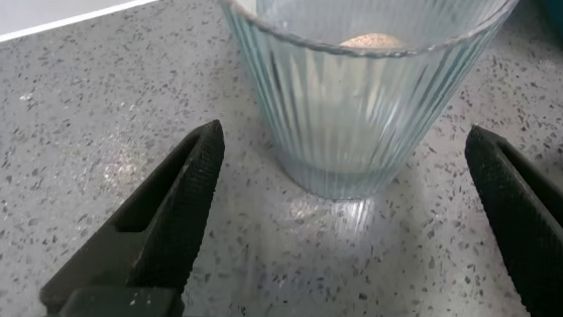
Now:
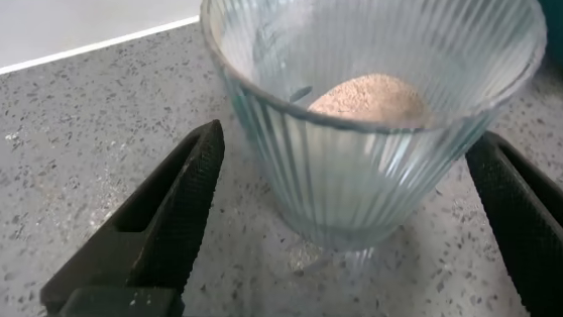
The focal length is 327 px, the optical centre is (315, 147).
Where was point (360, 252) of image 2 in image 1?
[357, 204]
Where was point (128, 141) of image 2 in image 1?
[137, 102]
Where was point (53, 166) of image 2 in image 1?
[67, 124]
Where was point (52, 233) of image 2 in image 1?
[70, 185]
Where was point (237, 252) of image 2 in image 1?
[242, 203]
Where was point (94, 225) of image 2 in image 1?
[108, 178]
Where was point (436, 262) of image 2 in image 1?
[428, 213]
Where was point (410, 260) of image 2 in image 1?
[403, 211]
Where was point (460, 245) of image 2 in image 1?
[451, 198]
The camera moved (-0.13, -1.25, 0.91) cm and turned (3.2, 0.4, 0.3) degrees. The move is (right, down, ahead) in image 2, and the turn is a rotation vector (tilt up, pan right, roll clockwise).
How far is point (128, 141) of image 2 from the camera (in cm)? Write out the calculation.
In image 1: (137, 102)
Lens distortion: small
With the camera's turn undone = (137, 102) rotated by (-3.2, -0.4, -0.3) degrees = (135, 121)
Disparity in y = 121 - 141 = -20 px
Pixels from centre = 121 - 147 = -26 px
Depth = (focal length · move down - pixels from centre · move ahead) / disparity = (327 · (-1.25) - (-26) · 0.91) / (-20) = (-408.75 - (-23.66)) / (-20) = -385.09 / (-20) = 19.3 cm
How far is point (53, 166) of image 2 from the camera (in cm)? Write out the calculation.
In image 1: (67, 124)
Lens distortion: small
With the camera's turn undone = (67, 124) rotated by (-3.2, -0.4, -0.3) degrees = (64, 144)
Disparity in y = 144 - 166 = -22 px
Pixels from centre = 144 - 147 = -3 px
Depth = (focal length · move down - pixels from centre · move ahead) / disparity = (327 · (-1.25) - (-3) · 0.91) / (-22) = (-408.75 - (-2.73)) / (-22) = -406.02 / (-22) = 18.5 cm
